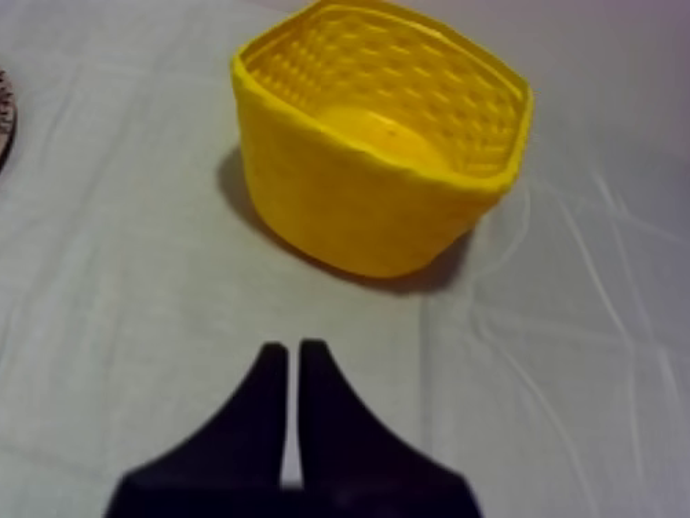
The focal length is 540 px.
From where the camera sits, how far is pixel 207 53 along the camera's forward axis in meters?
0.47

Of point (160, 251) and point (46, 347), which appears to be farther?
point (160, 251)

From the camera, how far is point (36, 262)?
27.9 centimetres

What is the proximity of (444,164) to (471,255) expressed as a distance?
92 millimetres

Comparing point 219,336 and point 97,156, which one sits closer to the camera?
point 219,336

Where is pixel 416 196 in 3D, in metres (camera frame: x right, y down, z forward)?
(0.036, -0.032, 0.269)

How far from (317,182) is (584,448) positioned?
24.0cm

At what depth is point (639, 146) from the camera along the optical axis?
0.65 m

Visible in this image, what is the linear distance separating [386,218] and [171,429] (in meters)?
0.16

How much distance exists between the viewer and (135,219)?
1.054 ft

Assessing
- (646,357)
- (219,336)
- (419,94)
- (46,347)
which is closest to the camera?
(46,347)

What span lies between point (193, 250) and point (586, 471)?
28.8 centimetres

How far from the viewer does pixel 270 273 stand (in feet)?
1.07

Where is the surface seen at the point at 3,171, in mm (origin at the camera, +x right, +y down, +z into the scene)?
(-235, -61, 312)

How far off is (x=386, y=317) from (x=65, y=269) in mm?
197

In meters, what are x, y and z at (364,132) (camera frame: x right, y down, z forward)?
(0.017, -0.106, 0.443)

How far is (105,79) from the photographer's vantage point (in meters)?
0.40

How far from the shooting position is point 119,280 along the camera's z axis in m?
0.29

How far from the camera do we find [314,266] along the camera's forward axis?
1.121 feet

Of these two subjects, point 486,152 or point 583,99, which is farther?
point 583,99

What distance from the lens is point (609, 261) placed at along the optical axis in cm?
44.8

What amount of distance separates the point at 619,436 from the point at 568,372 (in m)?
0.06

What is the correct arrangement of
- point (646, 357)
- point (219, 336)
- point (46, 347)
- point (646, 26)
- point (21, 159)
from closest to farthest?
1. point (46, 347)
2. point (219, 336)
3. point (21, 159)
4. point (646, 357)
5. point (646, 26)
